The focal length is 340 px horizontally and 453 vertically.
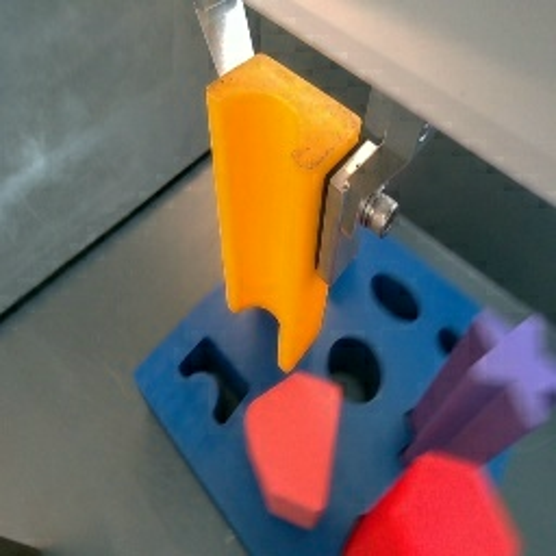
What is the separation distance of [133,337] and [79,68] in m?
0.235

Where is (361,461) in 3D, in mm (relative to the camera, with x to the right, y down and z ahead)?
(61, 93, 229)

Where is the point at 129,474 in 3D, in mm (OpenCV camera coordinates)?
(-114, 118, 269)

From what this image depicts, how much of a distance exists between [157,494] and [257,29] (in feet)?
1.376

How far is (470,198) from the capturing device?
0.350 meters

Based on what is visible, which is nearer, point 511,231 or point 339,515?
point 339,515

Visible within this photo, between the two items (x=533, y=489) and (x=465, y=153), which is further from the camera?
(x=465, y=153)

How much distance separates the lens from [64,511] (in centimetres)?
25.5

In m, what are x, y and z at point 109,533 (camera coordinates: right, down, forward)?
(-0.121, 0.143, 0.250)

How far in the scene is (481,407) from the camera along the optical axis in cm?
16.4

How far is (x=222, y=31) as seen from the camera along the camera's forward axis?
0.124m

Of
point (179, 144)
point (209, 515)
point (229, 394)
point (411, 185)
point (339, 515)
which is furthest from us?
point (179, 144)

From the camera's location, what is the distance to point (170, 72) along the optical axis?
421mm

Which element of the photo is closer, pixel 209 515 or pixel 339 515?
pixel 339 515

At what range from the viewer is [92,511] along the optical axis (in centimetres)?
25.6

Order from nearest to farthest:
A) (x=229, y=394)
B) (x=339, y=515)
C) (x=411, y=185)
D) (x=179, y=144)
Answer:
(x=339, y=515), (x=229, y=394), (x=411, y=185), (x=179, y=144)

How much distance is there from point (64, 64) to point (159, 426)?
308 mm

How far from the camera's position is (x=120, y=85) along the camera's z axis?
15.34 inches

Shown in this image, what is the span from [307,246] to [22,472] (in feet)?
0.933

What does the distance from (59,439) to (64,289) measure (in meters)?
0.121

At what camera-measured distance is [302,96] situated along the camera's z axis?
0.376 ft

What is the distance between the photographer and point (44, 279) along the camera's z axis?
1.125 ft
